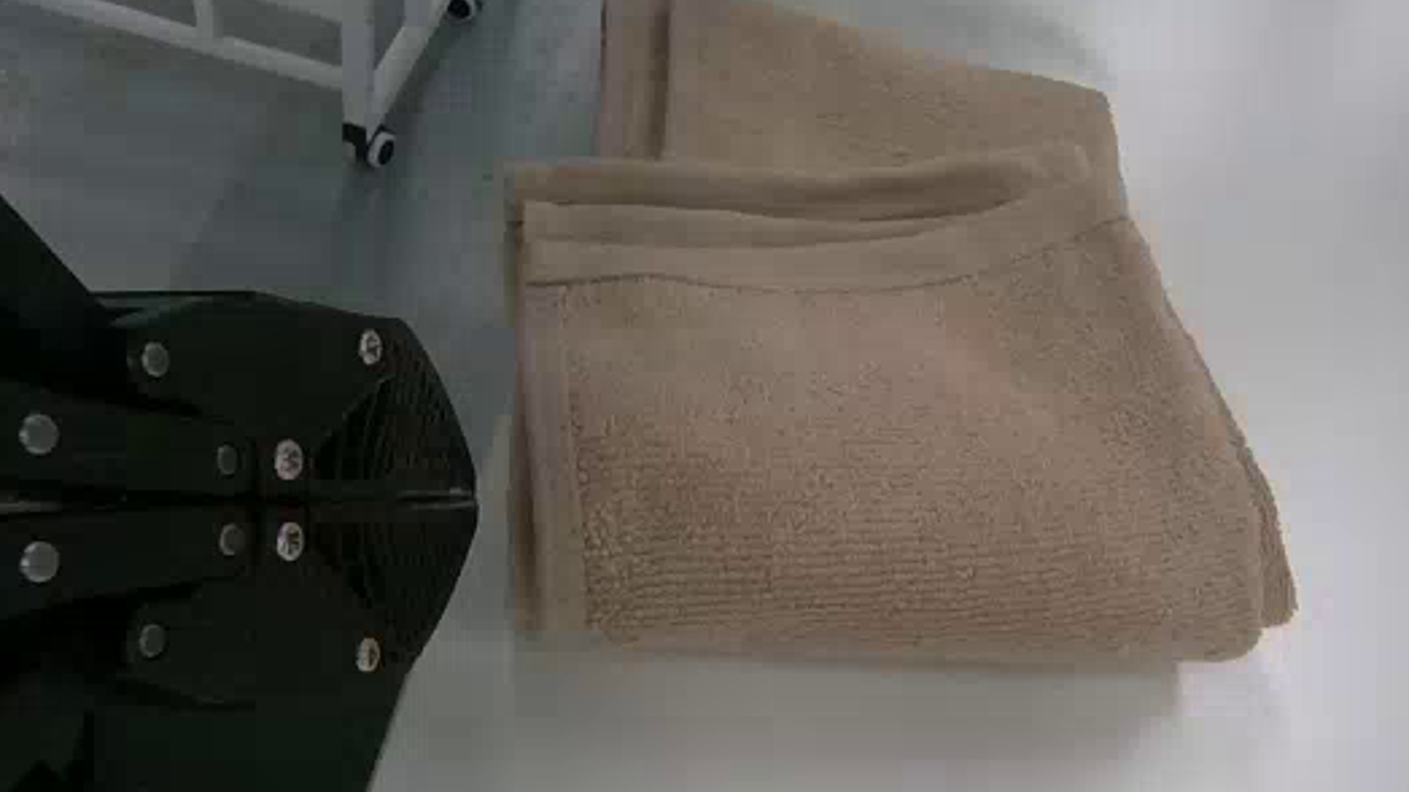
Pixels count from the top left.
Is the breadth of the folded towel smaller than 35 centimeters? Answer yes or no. yes
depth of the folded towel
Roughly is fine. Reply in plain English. Looks like 24 centimeters.
